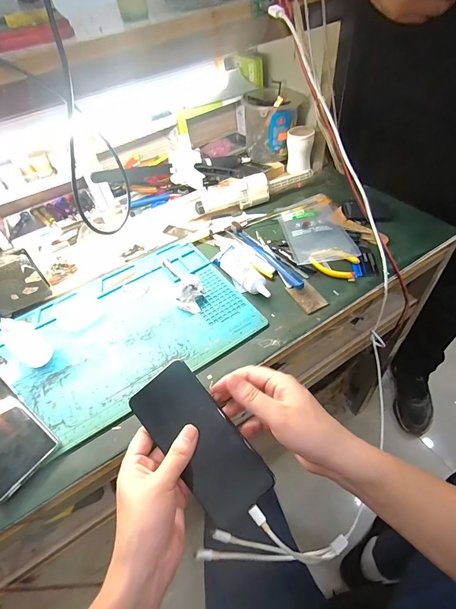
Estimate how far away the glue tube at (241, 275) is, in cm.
49.4
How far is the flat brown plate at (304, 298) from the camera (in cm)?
46.3
